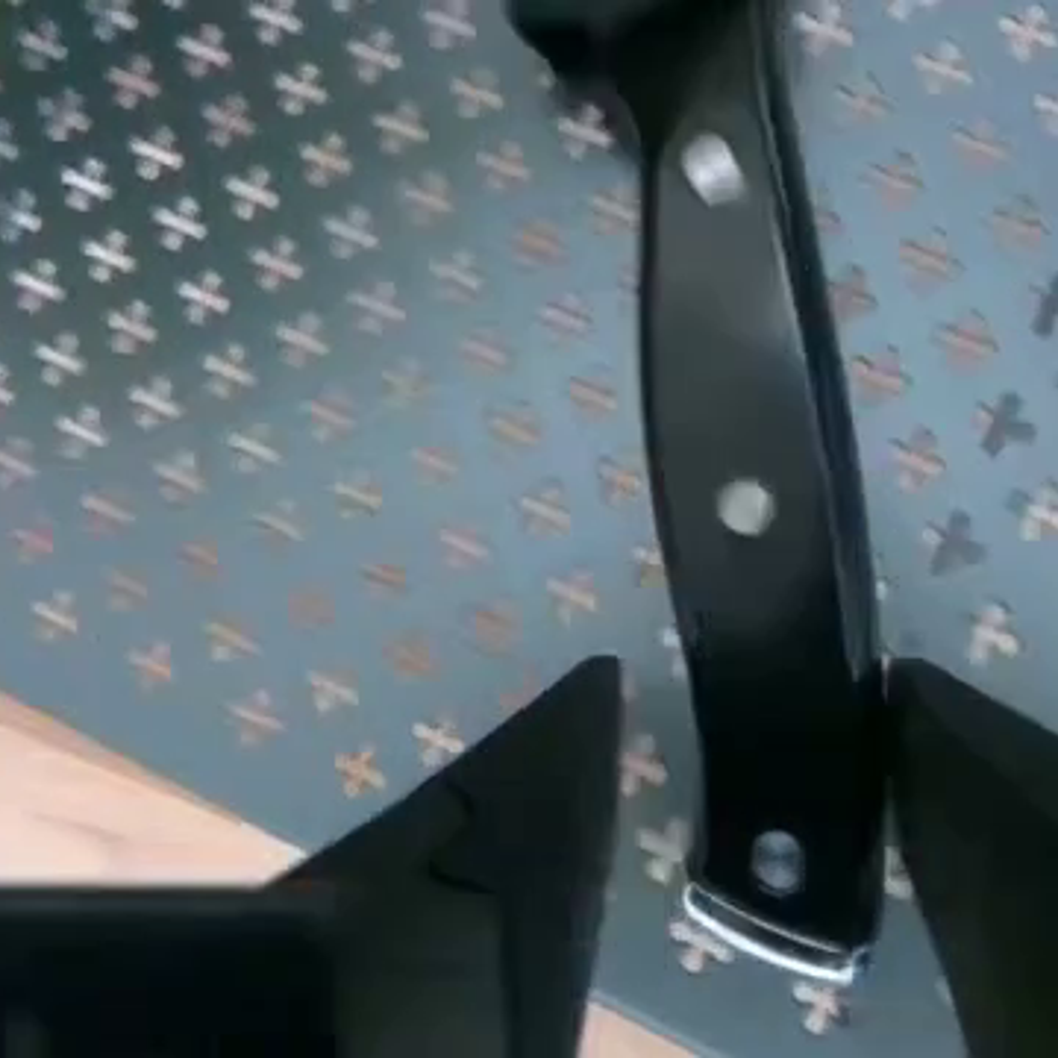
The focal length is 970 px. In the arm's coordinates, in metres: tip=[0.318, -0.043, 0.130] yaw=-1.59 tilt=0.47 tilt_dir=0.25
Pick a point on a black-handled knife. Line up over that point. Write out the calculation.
Black-handled knife: pixel (750, 504)
Spot straight below the gripper: (763, 698)
Error right in the picture: about 0.000 m
Error up in the picture: about 0.021 m
Picture right, in the arm's axes = (cos(yaw), sin(yaw)) = (cos(-1.59), sin(-1.59)) = (-0.019, -1.000)
Picture up, in the arm's axes = (-sin(yaw), cos(yaw)) = (1.000, -0.019)
Move = error right * picture right + error up * picture up = 0.000 * (-0.019, -1.000) + 0.021 * (1.000, -0.019) = (0.021, 0.000) m
Goal = tip + move = (0.318, -0.043) + (0.021, 0.000) = (0.339, -0.043) m
Distance to move = sqrt(0.021^2 + 0.000^2) = 0.021 m
Lined up before moving (within 0.02 m)? 0.021 >= 0.02, so no
